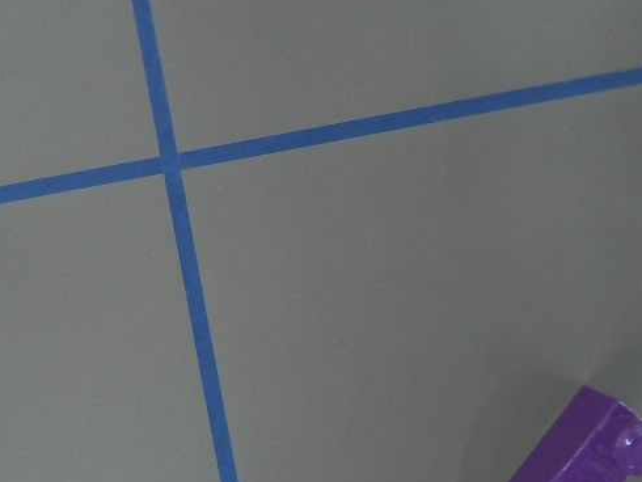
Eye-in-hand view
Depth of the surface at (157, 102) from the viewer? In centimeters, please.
35 centimeters
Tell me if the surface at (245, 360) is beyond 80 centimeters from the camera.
No
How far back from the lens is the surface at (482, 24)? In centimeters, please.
36 centimeters
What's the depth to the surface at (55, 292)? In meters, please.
0.34 meters
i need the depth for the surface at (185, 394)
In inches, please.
14 inches
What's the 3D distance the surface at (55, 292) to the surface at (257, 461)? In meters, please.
0.15 meters
